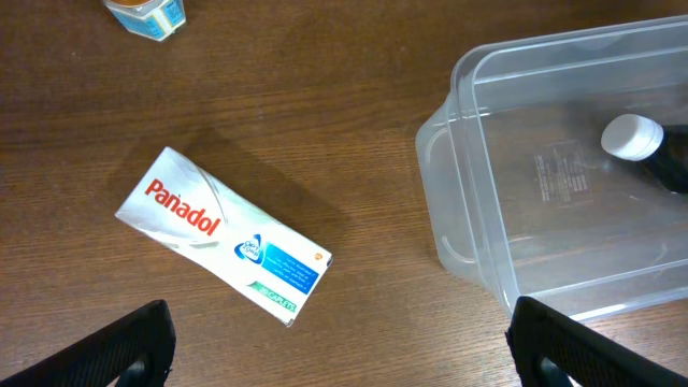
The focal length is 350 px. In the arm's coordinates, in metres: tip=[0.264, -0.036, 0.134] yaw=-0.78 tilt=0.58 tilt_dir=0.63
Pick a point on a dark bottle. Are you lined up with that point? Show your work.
Dark bottle: pixel (639, 141)
Going straight down, the gripper lands at: (323, 272)
Offset right in the picture ≈ 0.218 m
Offset up in the picture ≈ 0.089 m
Picture right, in the arm's axes = (cos(yaw), sin(yaw)) = (cos(-0.78), sin(-0.78)) = (0.711, -0.703)
Picture up, in the arm's axes = (-sin(yaw), cos(yaw)) = (0.703, 0.711)
Move = offset right × picture right + offset up × picture up = 0.218 × (0.711, -0.703) + 0.089 × (0.703, 0.711) = (0.218, -0.090) m
Goal = tip + move = (0.264, -0.036) + (0.218, -0.090) = (0.482, -0.126) m
Length of the move = √(0.218² + (-0.090)²) = 0.236 m
Lined up (within 0.02 m)? 0.236 ≥ 0.02, so no
